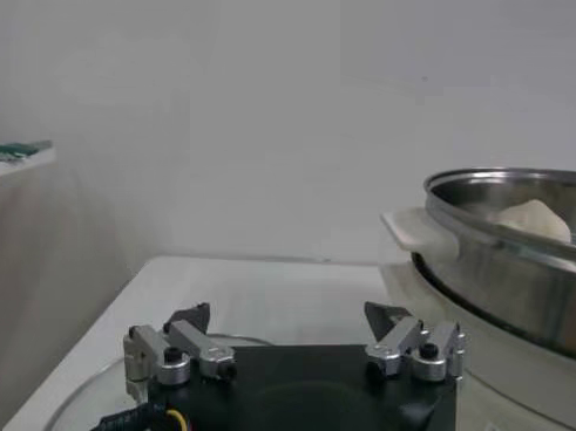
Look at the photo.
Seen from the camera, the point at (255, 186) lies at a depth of 679 mm.
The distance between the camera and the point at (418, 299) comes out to 336 mm.
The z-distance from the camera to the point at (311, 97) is 630 mm.
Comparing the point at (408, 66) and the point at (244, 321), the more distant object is the point at (408, 66).
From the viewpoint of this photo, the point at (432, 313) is 326 mm away.
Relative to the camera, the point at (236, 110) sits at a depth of 640 mm.
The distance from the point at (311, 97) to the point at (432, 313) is 416 mm.
